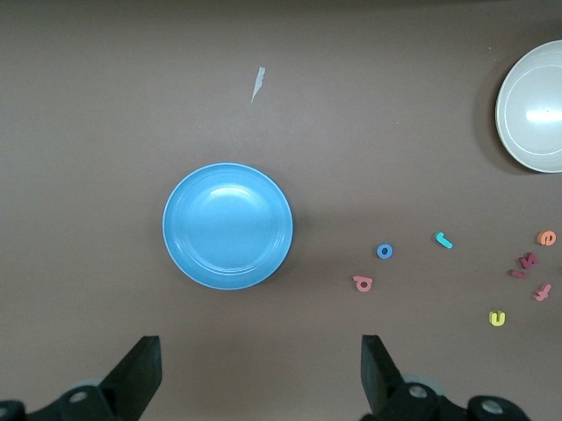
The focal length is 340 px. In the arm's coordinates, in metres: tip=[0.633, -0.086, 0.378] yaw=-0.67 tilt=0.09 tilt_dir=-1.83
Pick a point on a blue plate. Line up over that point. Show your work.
Blue plate: at (226, 224)
Going straight down, the gripper lands at: (268, 213)
Error right in the picture ≈ -0.066 m
Error up in the picture ≈ -0.015 m
Picture right, in the arm's axes = (cos(yaw), sin(yaw)) = (cos(-0.67), sin(-0.67)) = (0.784, -0.621)
Picture up, in the arm's axes = (-sin(yaw), cos(yaw)) = (0.621, 0.784)
Move = error right × picture right + error up × picture up = -0.066 × (0.784, -0.621) + (-0.015) × (0.621, 0.784) = (-0.061, 0.029) m
New position = tip + move = (0.633, -0.086) + (-0.061, 0.029) = (0.572, -0.057) m
Distance to move = √((-0.061)² + 0.029²) = 0.068 m
Lined up to begin with (within 0.02 m)? 0.068 ≥ 0.02, so no
